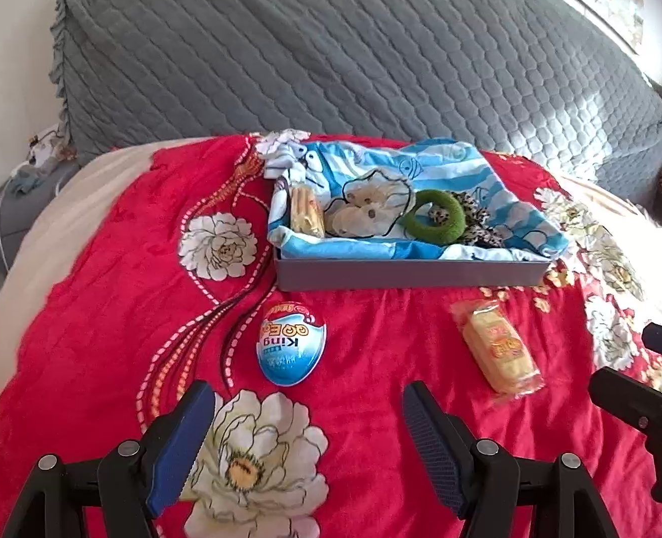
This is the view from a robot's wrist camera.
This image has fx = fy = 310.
Operator: Find the distance between the spot at pixel (331, 117) and the yellow wrapped snack cake seen at (499, 346). [inches]
Robot: 21.7 inches.
Operator: Please report the distance between the lens and the spot at pixel (386, 188). [inches]
Robot: 12.5 inches.
Operator: What is the true 3D distance from the spot at pixel (246, 45) to the grey tray seen at (409, 274)? [inches]
Robot: 21.6 inches.
Operator: Is the grey quilted headboard seen at (341, 53) or is the spot at pixel (138, 277) the farther one from the camera?
Robot: The grey quilted headboard seen at (341, 53).
Operator: Check if the grey tray seen at (409, 274) is closer to camera than the yellow wrapped snack cake seen at (499, 346). Reply YES or NO.
Robot: NO.
Operator: The red floral bedspread seen at (381, 440) is it farther from camera than the spot at pixel (213, 195)? Reply YES or NO.
Robot: NO.
Operator: the spot at pixel (331, 117) vs the spot at pixel (71, 341), which is further away
Robot: The spot at pixel (331, 117).
Operator: Give me the depth of the spot at pixel (299, 113). [inches]
Robot: 23.0 inches.
